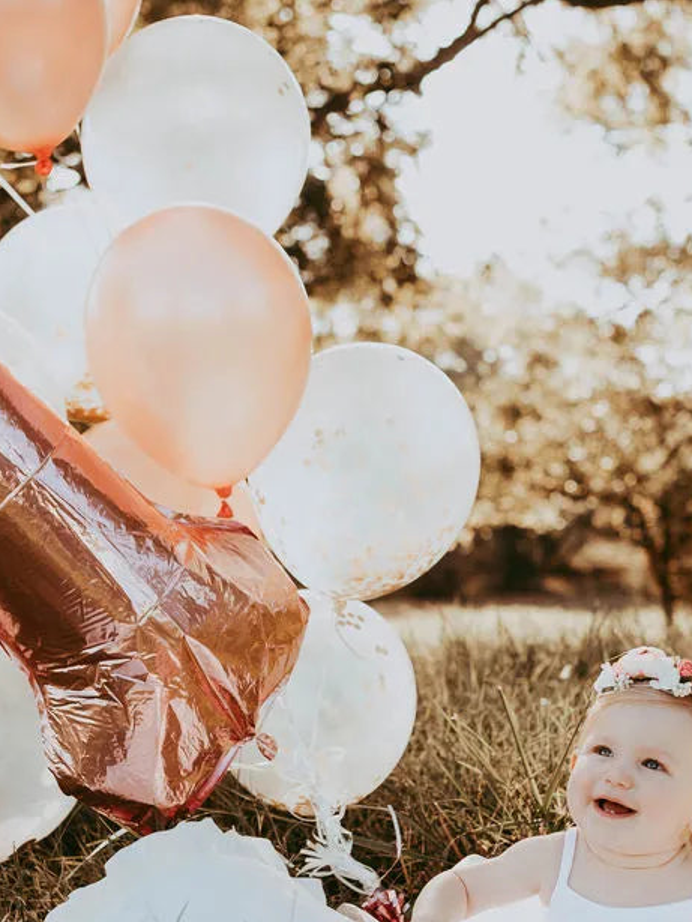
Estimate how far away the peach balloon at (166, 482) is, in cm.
286.3
